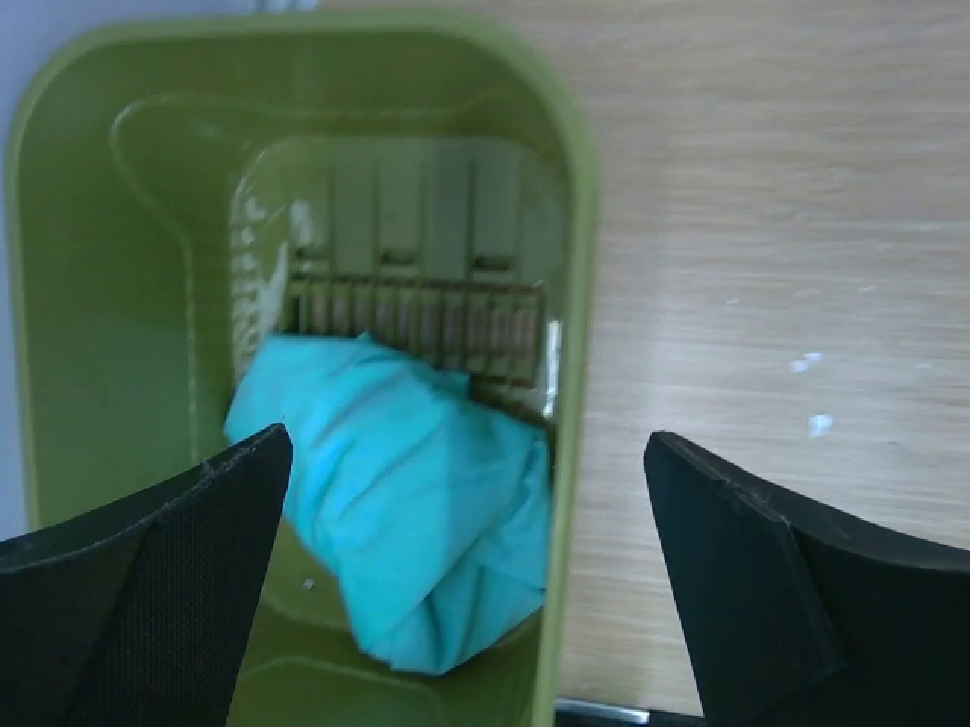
In the picture, would the olive-green basket at pixel 122,227 be moved right or left to get to the crumpled mint-teal t-shirt at pixel 402,508?
Answer: Right.
Relative to where the crumpled mint-teal t-shirt at pixel 402,508 is in the frame, is the olive-green basket at pixel 122,227 up or down?
Answer: Up.
